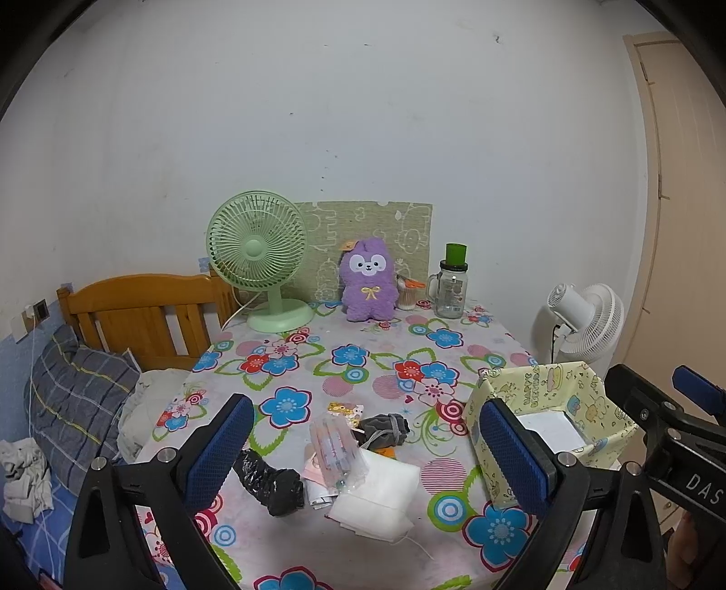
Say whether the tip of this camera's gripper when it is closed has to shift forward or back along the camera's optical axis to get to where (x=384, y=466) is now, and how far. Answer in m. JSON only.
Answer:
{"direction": "forward", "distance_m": 0.135}

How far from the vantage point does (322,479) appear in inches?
10.60

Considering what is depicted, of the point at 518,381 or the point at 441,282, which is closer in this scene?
the point at 518,381

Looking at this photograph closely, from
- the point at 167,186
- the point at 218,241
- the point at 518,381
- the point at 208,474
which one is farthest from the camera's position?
the point at 167,186

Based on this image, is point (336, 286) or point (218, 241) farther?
point (336, 286)

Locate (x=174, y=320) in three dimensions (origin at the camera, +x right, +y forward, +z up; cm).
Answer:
(-64.4, 78.4, -1.0)

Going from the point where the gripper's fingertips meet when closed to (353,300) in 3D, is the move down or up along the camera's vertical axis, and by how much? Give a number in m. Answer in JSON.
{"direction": "up", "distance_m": 0.075}

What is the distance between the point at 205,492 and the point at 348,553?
0.773ft

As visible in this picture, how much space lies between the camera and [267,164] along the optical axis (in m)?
0.645

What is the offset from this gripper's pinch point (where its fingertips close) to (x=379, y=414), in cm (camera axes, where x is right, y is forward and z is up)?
(2.1, 27.5, -11.2)

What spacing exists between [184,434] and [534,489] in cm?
44.8

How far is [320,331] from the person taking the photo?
0.645 m

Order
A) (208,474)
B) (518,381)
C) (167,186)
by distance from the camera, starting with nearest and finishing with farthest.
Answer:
(208,474), (518,381), (167,186)

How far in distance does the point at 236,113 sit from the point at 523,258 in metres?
0.988

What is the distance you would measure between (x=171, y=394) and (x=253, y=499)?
1.363 feet

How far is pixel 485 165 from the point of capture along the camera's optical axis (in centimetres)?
67.7

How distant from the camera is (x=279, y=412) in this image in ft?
1.319

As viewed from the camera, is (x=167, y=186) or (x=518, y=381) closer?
(x=518, y=381)

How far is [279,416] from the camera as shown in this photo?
39.4 cm

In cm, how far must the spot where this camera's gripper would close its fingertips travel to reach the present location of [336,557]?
22.1

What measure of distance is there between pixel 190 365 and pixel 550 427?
103.0 centimetres

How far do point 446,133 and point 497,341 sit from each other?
0.576 meters

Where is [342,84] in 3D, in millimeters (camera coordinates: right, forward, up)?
(-64, 560, 629)

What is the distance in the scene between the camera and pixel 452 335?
2.070 feet

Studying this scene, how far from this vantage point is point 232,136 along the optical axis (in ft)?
1.949

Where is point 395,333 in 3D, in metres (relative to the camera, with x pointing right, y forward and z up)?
(0.069, 0.640, -0.038)

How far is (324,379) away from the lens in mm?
482
